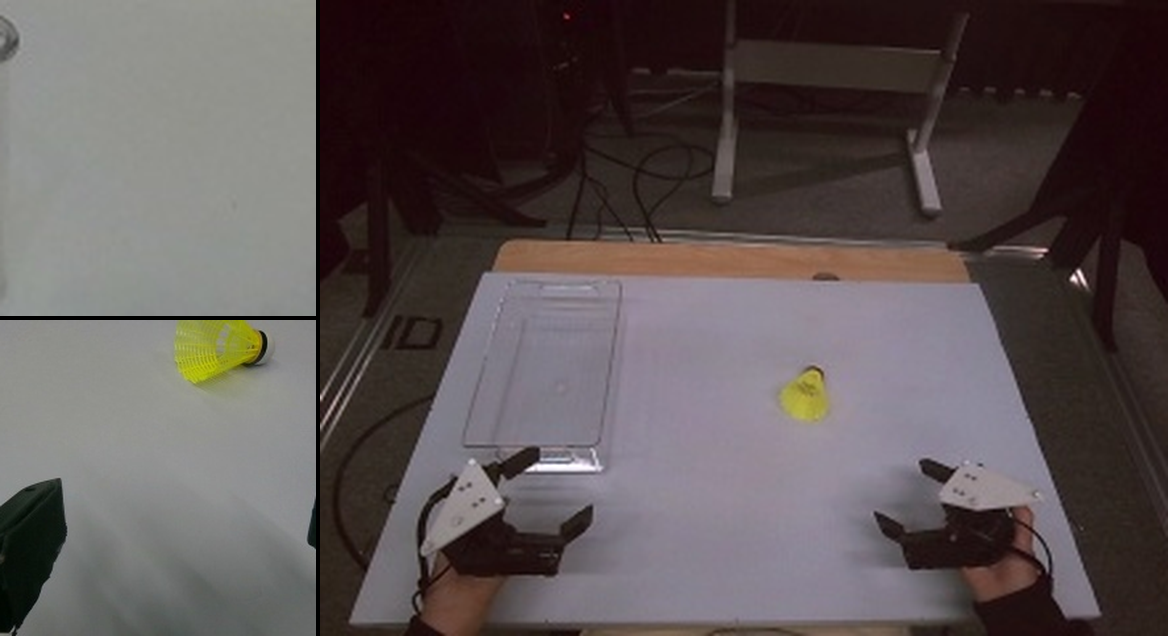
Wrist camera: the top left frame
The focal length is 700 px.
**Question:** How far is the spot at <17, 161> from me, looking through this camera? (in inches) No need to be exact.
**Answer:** It's roughly 9 in from the lens.

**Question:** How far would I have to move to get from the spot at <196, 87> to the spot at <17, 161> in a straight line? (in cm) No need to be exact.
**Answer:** Just about 8 cm.

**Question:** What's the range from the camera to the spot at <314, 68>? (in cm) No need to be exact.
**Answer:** It's 30 cm away.

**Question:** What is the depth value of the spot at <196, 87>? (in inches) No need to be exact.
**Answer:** The camera is 11 in from the spot at <196, 87>.

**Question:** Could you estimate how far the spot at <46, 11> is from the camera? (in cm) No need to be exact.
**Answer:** The depth is 30 cm.

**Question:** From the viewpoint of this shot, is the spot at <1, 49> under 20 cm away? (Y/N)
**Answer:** Y

